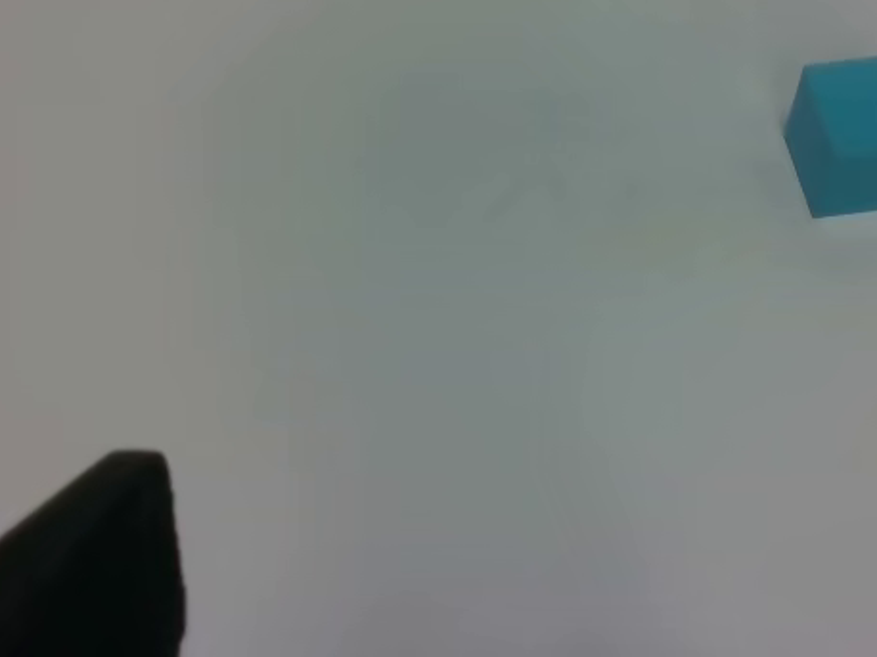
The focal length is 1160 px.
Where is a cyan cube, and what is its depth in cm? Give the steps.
Location: (864, 131)
Edges: (857, 60), (876, 208)
Apparent size = √((876 - 857)² + (208 - 60)²) = 149 px
Actual size ≈ 5.4 cm
Distance from the camera = focal length × actual size / apparent size = 1160 × 5.4 / 149 = 42.0 cm
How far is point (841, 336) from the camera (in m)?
0.393
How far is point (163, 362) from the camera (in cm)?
38.3
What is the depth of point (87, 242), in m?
0.410
